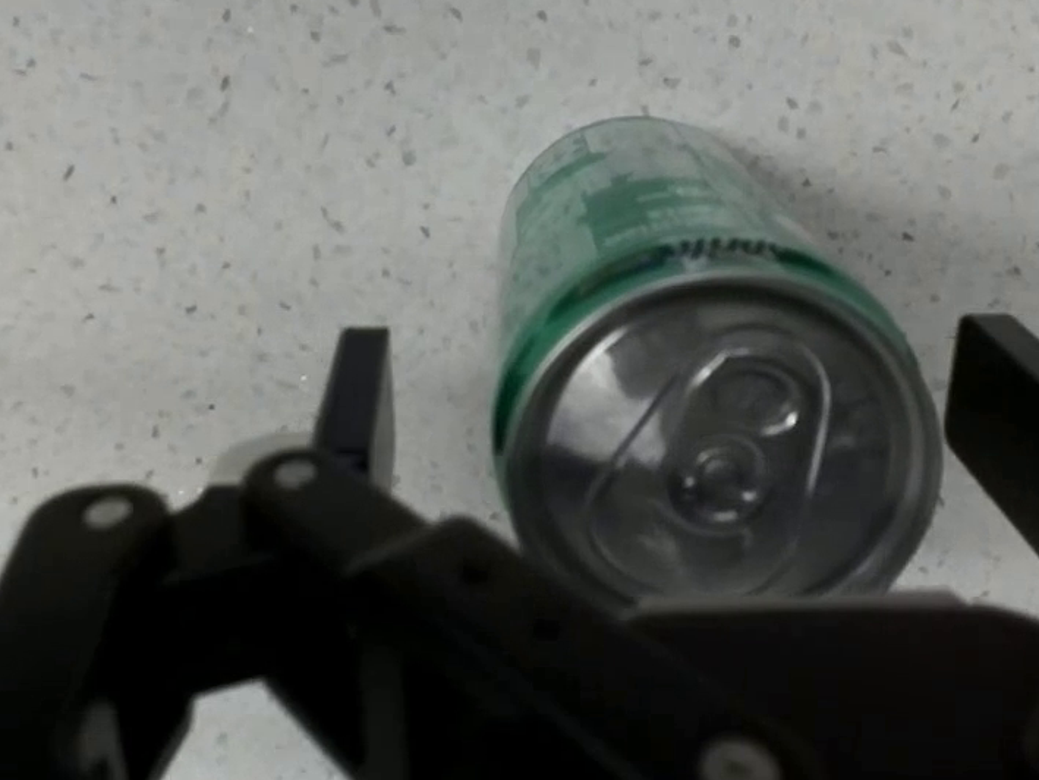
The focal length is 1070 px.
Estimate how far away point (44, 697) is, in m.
0.085
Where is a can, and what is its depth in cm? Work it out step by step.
Pixel: (714, 400)
Opposite edges: (502, 365), (909, 348)
Span in the image = sqrt((909 - 502)^2 + (365 - 348)^2) = 407 px
True span ≈ 5.3 cm
Depth = focal length * true span / span in the image = 1070 * 5.3 / 407 = 13.9 cm
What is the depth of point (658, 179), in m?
0.171
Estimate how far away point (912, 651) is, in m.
0.092
